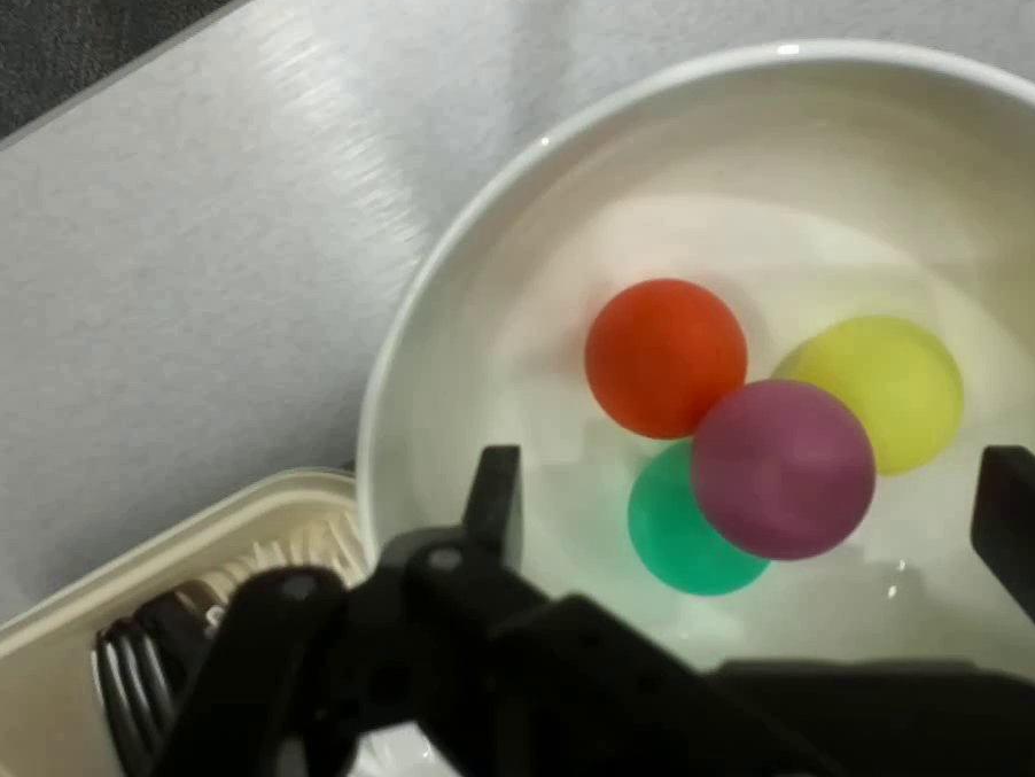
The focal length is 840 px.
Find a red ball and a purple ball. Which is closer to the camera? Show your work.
Red ball: at (666, 359), depth ~ 21.2 cm
Purple ball: at (786, 474), depth ~ 18.1 cm
Depths: 18.1 < 21.2
Answer: purple ball
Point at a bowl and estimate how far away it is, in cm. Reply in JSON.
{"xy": [855, 124], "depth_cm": 17.2}
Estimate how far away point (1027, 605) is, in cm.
14.0
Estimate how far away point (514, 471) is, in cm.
14.4
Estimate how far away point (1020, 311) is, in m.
0.203
